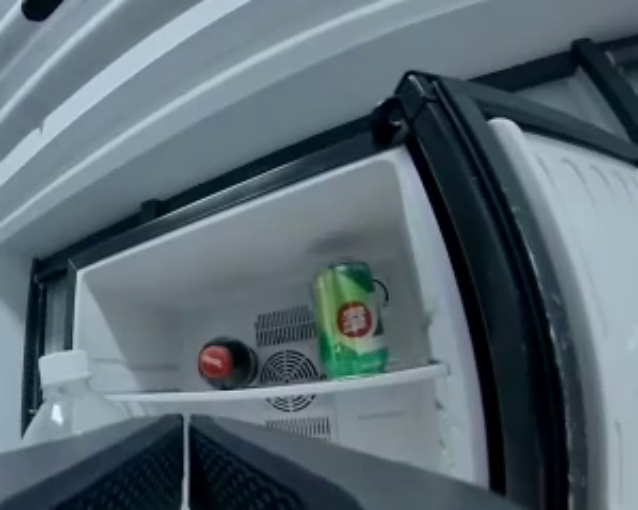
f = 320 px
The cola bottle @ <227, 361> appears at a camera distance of 0.29 m.
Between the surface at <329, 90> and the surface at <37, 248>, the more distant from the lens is the surface at <37, 248>.
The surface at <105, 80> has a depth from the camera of 0.84 m.
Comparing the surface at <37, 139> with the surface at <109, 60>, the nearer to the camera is the surface at <109, 60>.
